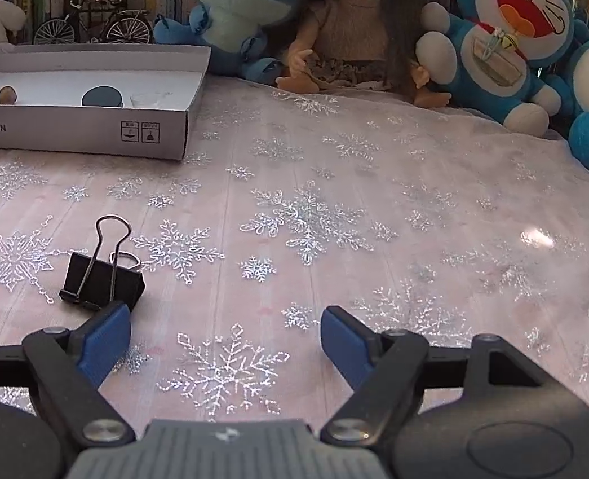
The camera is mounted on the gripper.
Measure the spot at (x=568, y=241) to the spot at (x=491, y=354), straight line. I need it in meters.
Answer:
0.254 m
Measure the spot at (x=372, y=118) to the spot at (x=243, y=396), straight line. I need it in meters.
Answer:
0.317 m
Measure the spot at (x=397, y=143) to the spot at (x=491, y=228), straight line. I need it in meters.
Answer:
0.125 m
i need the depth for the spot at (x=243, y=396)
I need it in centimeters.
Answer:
14.6 cm
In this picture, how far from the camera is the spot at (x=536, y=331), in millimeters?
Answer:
192 mm
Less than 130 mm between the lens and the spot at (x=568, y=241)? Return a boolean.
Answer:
False
